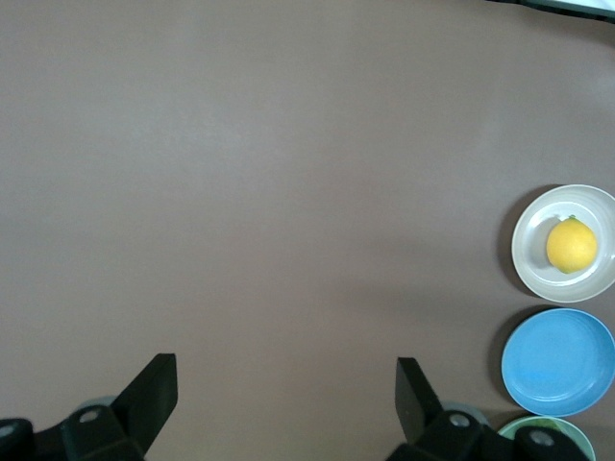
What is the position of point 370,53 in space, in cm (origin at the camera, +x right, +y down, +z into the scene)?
(9.6, -29.1, 59.5)

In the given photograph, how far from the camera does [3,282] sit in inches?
24.92

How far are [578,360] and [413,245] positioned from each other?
35.8 centimetres

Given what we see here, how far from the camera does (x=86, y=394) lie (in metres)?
0.655

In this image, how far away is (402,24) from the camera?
0.590 metres

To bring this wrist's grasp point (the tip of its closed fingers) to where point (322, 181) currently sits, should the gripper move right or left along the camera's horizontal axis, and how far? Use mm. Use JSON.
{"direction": "right", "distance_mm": 30}

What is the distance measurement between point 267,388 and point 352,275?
25.1cm

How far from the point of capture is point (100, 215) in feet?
2.038

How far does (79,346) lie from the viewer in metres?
0.646

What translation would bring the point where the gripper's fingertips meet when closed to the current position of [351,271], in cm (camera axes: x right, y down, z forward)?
(7.9, 0.0, 47.0)

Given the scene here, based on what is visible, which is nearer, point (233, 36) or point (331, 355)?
point (233, 36)

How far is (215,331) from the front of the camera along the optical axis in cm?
64.3

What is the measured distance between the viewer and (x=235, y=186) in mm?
618

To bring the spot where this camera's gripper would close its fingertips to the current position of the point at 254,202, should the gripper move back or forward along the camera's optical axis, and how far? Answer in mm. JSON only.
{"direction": "forward", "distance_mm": 456}

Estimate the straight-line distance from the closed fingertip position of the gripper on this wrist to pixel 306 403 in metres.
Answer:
0.547

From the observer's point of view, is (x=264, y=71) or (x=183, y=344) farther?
(x=183, y=344)

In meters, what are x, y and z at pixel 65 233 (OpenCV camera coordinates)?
(-0.414, -0.001, 0.624)

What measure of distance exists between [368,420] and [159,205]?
523mm

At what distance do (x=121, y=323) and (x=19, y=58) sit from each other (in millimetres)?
459

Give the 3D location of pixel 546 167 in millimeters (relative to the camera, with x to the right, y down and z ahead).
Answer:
(393, -112, 616)

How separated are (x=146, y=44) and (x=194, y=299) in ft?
1.386

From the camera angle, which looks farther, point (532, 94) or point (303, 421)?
point (303, 421)

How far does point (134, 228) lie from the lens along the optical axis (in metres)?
0.624

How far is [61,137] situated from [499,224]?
741 mm

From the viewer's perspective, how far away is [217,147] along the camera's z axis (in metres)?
0.610
